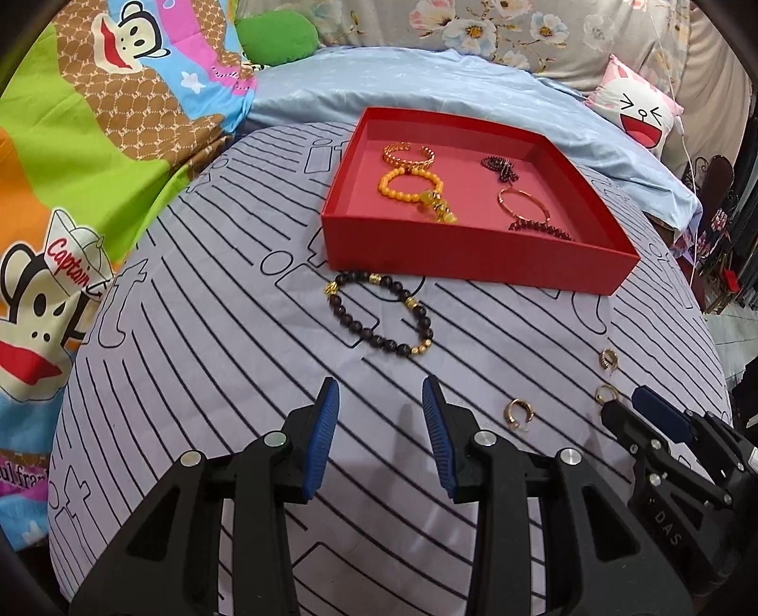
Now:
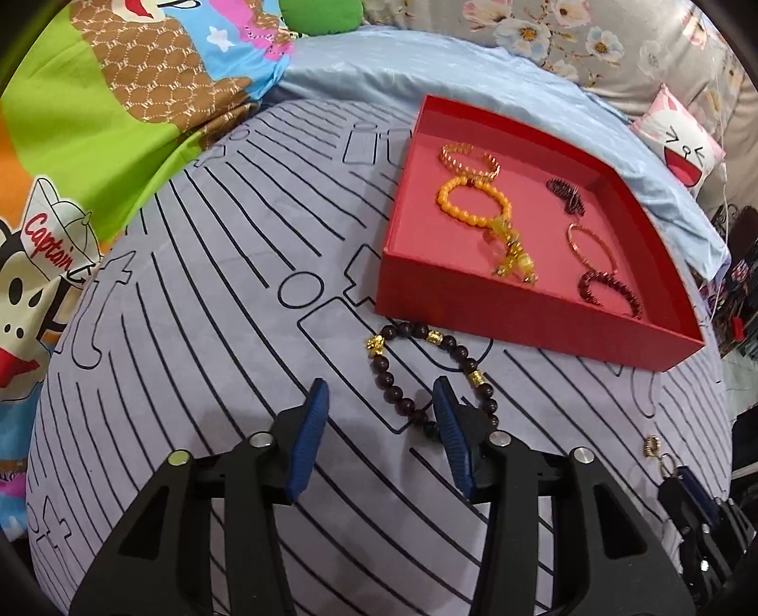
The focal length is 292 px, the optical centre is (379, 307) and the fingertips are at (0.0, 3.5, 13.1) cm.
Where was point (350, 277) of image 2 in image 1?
[312, 249]
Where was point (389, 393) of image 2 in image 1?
[343, 319]
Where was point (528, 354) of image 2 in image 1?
[459, 285]
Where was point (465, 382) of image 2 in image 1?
[403, 307]
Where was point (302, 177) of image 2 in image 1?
[273, 188]
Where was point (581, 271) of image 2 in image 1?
[510, 222]
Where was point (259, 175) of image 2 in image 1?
[240, 191]
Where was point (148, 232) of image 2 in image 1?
[156, 244]
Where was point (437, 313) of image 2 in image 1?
[376, 261]
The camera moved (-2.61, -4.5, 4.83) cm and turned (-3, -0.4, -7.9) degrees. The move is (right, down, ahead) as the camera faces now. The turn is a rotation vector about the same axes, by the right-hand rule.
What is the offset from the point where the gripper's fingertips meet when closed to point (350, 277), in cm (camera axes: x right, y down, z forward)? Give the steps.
Same point in image 1: (312, 249)
Lens distortion: small
With the camera's turn undone = (312, 249) rotated by (3, 0.4, 7.9) degrees = (323, 224)
Disparity in y = 224 - 277 = -53 px
Pixels from centre = 224 - 307 = -83 px
Depth = (focal length · move down - pixels from centre · move ahead) / disparity = (292 · (-4.5) - (-83) · 4.83) / (-53) = (-1314 - (-400.89)) / (-53) = -913.11 / (-53) = 17.2 cm
Right of the camera = (x - centre x) · depth / focal length = (350 - 379) · 17.2 / 292 = -1.7 cm
Down from the camera = (y - centre y) · depth / focal length = (277 - 307) · 17.2 / 292 = -1.8 cm
Offset = (right, down, depth) - fingertips = (-1.7, -1.8, 17.2) - (0.0, 3.5, 13.1) = (-1.7, -5.3, 4.1) cm
Would the fingertips close on that exact spot? no
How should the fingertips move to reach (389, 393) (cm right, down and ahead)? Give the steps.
Same point in image 1: (343, 319)
Lens distortion: small
With the camera's turn undone = (343, 319) rotated by (3, 0.4, 7.9) degrees = (345, 299)
Disparity in y = 299 - 393 = -94 px
Pixels from centre = 299 - 307 = -8 px
Depth = (focal length · move down - pixels from centre · move ahead) / disparity = (292 · (-4.5) - (-8) · 4.83) / (-94) = (-1314 - (-38.64)) / (-94) = -1275.36 / (-94) = 13.6 cm
Right of the camera = (x - centre x) · depth / focal length = (389 - 379) · 13.6 / 292 = 0.5 cm
Down from the camera = (y - centre y) · depth / focal length = (393 - 307) · 13.6 / 292 = 4.0 cm
Offset = (right, down, depth) - fingertips = (0.5, 4.0, 13.6) - (0.0, 3.5, 13.1) = (0.5, 0.5, 0.5) cm
Would the fingertips close on that exact spot? yes
